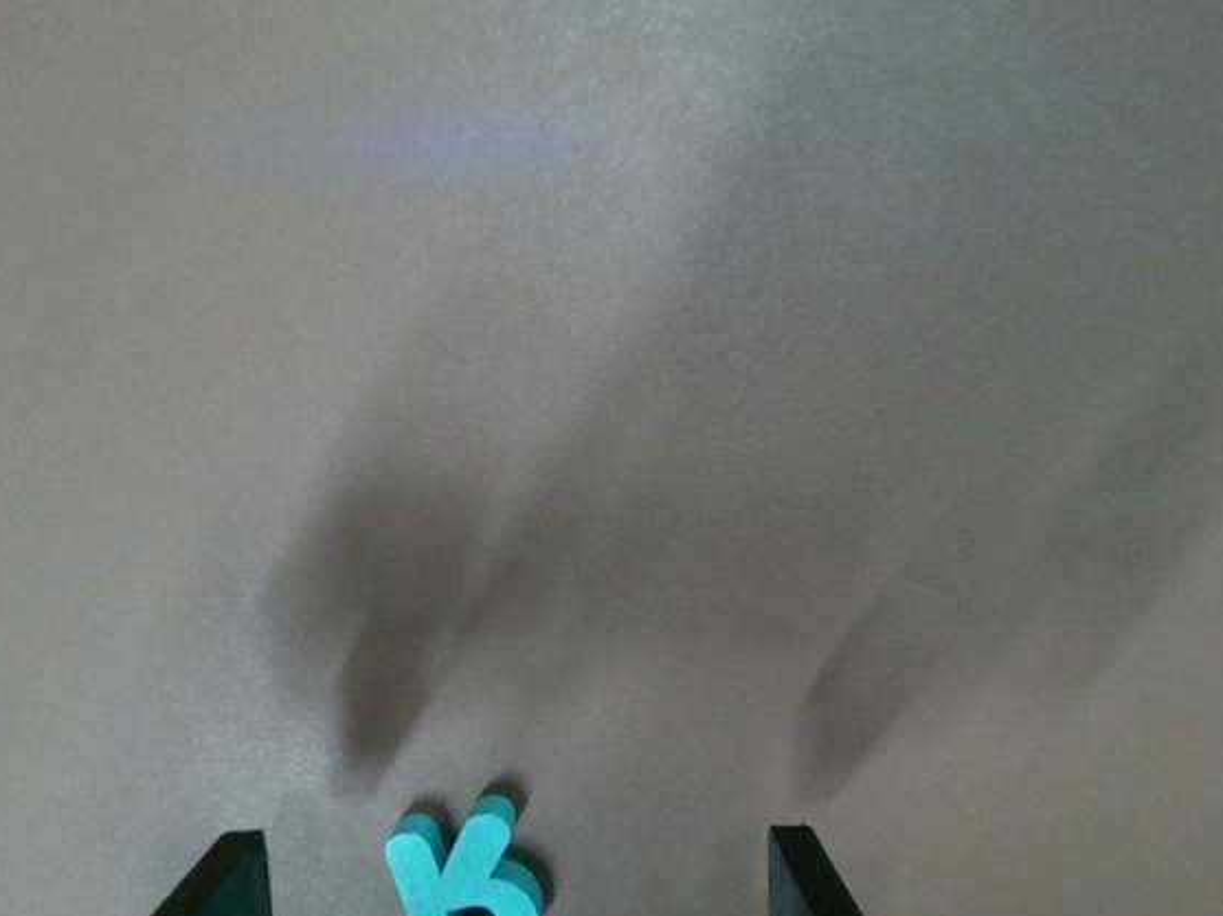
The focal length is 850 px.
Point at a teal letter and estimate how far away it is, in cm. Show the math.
Location: (470, 899)
Edge pixels: (404, 908), (525, 869)
Apparent span = √((525 - 404)² + (908 - 869)²) = 127 px
Physical span ≈ 2.5 cm
Distance from the camera = focal length · physical span / apparent span = 850 · 2.5 / 127 = 16.7 cm
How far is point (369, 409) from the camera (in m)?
0.156
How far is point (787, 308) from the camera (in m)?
0.150
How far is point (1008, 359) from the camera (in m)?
0.150
